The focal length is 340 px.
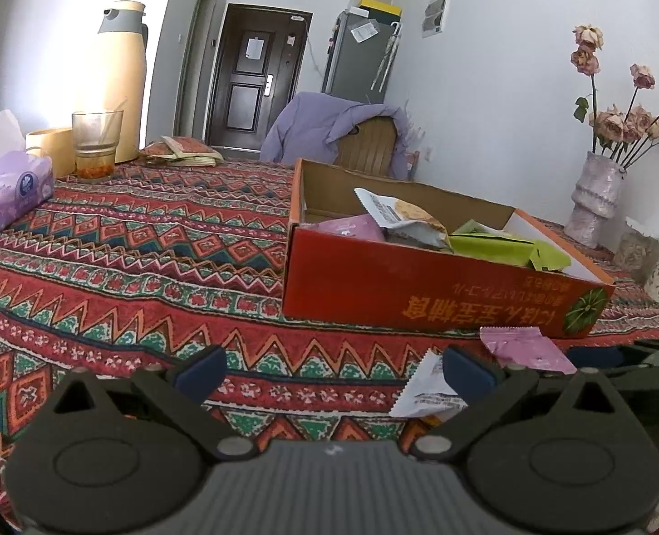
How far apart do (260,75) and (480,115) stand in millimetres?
3699

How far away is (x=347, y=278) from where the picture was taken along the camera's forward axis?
0.737 feet

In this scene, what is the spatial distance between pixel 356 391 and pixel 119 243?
9.91 inches

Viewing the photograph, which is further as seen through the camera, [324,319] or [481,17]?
[481,17]

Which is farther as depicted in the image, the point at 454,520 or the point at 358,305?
the point at 358,305

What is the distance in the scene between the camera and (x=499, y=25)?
1201 mm

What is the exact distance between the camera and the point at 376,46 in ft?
8.58

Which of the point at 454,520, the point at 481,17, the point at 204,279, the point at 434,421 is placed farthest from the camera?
the point at 481,17

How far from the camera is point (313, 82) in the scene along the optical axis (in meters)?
4.23

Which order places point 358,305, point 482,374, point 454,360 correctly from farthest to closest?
point 358,305 > point 454,360 > point 482,374

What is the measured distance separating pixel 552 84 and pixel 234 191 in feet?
4.02

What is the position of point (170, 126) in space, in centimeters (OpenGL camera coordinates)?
(-158.0, 139.2, -289.7)

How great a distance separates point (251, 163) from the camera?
2.112 ft

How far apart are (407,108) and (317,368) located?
257.3 centimetres

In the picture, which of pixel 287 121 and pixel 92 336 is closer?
pixel 92 336

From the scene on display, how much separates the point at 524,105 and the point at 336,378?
4.636ft

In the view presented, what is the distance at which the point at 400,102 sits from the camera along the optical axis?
249.0 cm

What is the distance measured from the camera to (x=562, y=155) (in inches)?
36.45

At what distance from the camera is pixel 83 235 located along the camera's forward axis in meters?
0.27

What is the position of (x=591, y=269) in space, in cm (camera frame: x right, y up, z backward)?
(29.2, -0.4, -29.6)

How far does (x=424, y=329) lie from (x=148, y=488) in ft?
0.78

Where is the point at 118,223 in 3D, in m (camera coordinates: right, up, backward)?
(-0.228, 0.047, -0.313)

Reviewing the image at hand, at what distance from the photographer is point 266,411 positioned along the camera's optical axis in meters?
0.17
